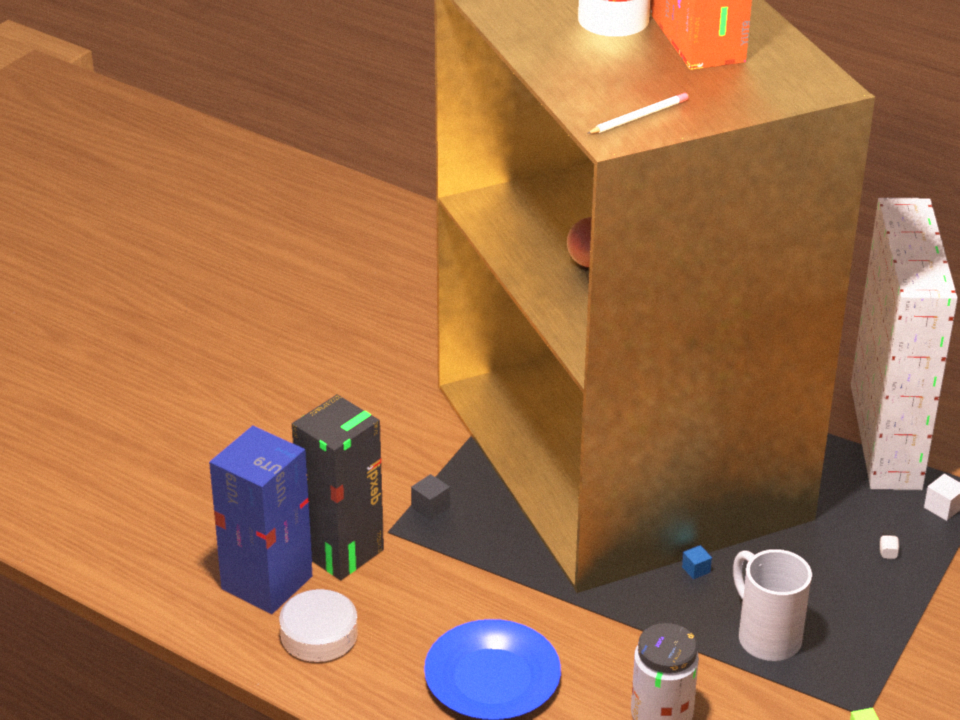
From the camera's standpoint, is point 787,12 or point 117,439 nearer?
point 117,439

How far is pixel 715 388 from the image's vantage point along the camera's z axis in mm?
2246

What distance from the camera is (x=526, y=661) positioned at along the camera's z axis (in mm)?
2261

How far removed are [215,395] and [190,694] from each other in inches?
26.24

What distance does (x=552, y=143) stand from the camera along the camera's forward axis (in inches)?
97.79

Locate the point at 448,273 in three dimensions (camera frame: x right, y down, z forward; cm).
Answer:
(-3.9, -10.6, 253.5)

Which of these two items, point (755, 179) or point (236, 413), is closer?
point (755, 179)

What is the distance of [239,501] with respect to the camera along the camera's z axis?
7.355 feet

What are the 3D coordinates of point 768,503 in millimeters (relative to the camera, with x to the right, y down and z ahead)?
(334, 166, 2395)

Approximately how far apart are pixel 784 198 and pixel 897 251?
0.314m

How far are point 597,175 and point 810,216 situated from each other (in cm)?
27.7

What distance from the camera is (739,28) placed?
2.121m

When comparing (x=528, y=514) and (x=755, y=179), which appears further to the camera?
(x=528, y=514)

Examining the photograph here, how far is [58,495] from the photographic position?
8.132ft

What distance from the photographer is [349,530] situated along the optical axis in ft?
7.655

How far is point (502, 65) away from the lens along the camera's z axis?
2.388 m

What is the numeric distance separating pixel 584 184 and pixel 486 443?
34.0 centimetres
